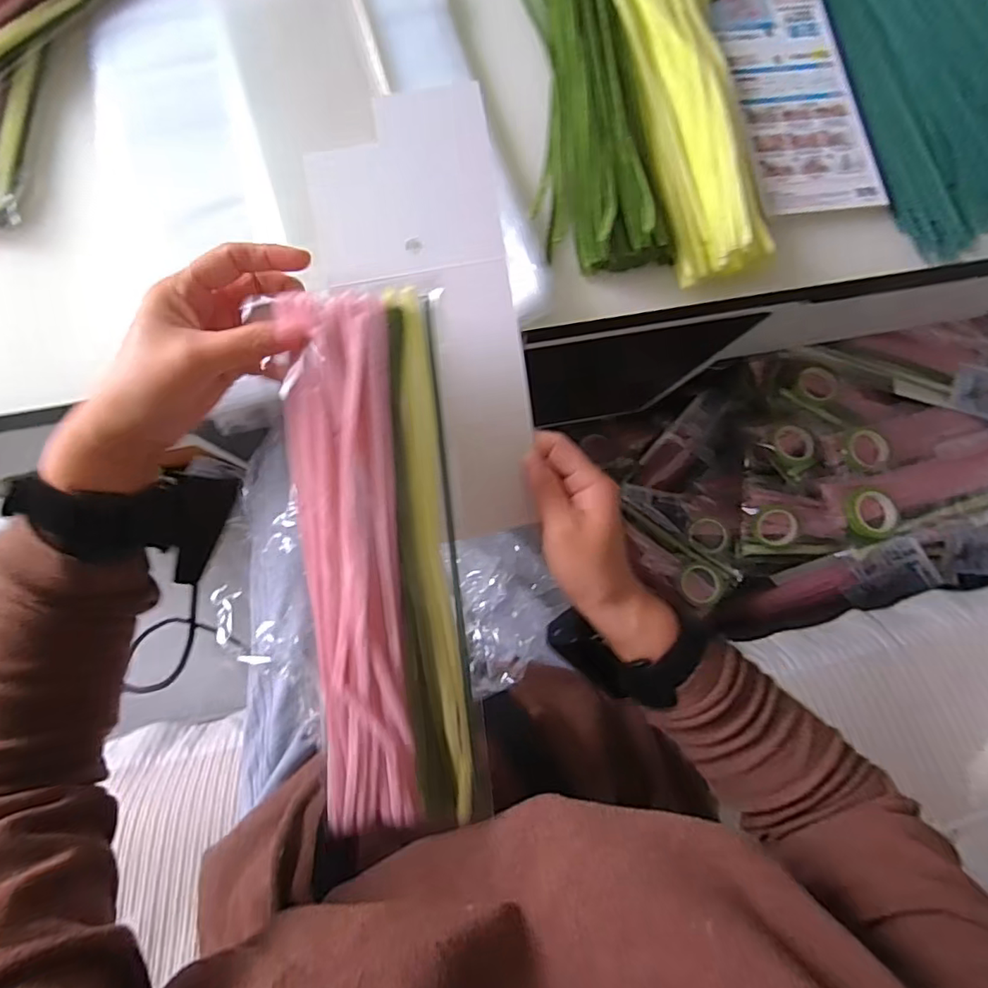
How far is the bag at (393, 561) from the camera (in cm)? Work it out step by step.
Edges: (351, 293), (410, 826)
True size ≈ 29.2 cm
Size in the image = sqrt((410 - 351)^2 + (826 - 293)^2) = 536 px
Focal length ≈ 550 px
Distance = focal length * true size / size in the image = 550 * 29.2 / 536 = 30.0 cm
